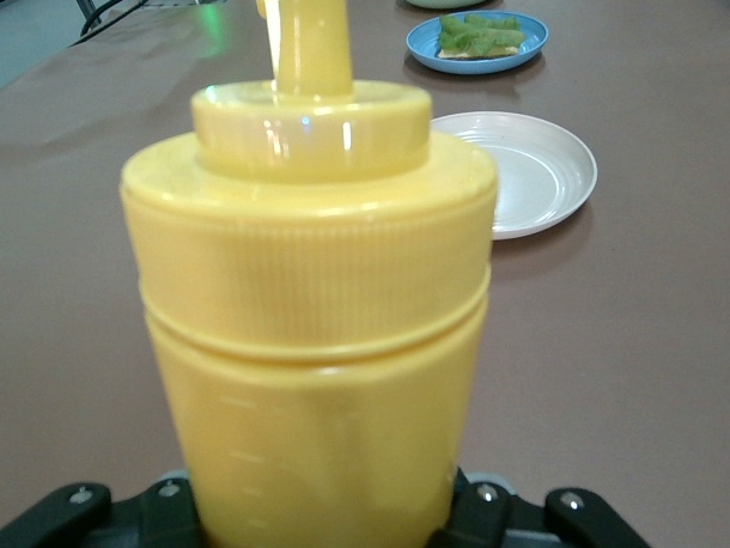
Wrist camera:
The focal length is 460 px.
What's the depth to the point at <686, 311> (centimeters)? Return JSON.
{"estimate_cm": 31.9}
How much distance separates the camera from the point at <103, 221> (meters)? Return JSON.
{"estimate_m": 0.481}
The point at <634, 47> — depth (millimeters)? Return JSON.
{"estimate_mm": 630}
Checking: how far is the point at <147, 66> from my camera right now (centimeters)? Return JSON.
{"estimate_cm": 78.6}
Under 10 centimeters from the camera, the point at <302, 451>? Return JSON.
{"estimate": true}
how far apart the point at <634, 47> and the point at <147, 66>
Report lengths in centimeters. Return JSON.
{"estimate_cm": 75.7}
